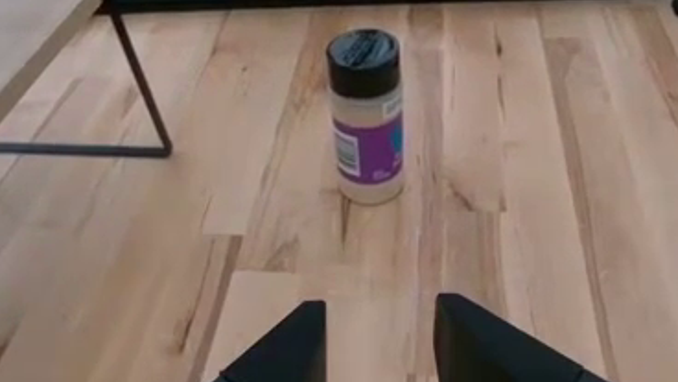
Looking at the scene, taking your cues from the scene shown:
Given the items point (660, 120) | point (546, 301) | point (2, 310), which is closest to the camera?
point (546, 301)

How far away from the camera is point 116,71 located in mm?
589

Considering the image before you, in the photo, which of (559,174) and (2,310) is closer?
(2,310)

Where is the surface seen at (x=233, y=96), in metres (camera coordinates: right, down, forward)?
(-0.095, -0.083, 0.538)

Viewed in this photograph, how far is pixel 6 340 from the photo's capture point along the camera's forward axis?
366 millimetres

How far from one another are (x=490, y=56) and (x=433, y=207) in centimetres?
19.8

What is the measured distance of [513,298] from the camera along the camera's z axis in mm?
358

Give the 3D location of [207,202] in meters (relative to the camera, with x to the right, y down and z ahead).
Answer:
(-0.098, 0.009, 0.442)

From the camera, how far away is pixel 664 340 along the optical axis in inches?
12.93

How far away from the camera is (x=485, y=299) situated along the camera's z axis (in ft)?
1.175

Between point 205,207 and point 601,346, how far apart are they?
0.909 ft

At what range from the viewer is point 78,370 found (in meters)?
0.347

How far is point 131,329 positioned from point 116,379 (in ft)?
0.114

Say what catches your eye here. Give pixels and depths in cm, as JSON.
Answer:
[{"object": "dark-lidded jar", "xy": [367, 117], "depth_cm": 37.3}]

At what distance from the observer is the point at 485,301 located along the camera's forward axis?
1.175 feet

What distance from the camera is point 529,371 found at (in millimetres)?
75

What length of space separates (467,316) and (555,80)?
0.461m
